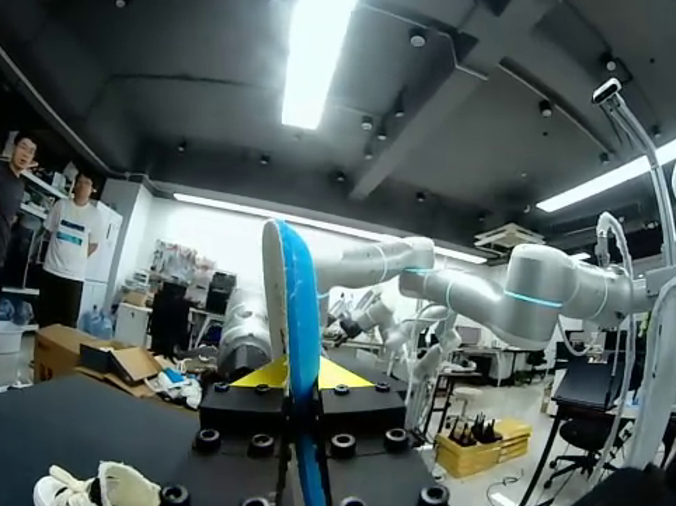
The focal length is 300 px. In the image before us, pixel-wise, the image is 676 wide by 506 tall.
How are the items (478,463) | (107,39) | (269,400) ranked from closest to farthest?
1. (269,400)
2. (478,463)
3. (107,39)

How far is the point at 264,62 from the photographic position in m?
2.542

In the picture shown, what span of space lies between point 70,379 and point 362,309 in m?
1.338

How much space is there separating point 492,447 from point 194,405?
2113mm

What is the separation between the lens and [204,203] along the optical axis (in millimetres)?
4874

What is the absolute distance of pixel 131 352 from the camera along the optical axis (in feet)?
4.140

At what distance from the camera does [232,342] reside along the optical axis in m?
0.415

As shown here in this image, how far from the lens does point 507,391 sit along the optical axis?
4403 mm

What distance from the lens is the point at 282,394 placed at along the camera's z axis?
0.268 feet

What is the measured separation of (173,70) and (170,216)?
2824 mm

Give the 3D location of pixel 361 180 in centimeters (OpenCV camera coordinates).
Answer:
(34.3, -104.4, 416.9)

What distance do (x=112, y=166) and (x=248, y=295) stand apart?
5.003 metres

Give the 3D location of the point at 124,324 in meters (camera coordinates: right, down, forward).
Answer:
(-2.789, 0.969, 3.088)

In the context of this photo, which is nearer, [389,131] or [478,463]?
[478,463]

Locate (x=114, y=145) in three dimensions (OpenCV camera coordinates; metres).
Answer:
(-3.343, -1.667, 3.334)

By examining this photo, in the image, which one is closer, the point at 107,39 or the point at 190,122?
the point at 107,39

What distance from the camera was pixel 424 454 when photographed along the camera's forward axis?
1.506 m

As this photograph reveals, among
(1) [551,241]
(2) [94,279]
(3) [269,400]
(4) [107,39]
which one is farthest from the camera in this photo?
(1) [551,241]

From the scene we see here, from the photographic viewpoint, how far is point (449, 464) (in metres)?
1.641

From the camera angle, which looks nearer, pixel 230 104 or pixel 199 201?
pixel 230 104

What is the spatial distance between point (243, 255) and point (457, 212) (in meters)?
4.056

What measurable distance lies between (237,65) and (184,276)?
11.548 feet

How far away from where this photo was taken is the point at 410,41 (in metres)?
2.089
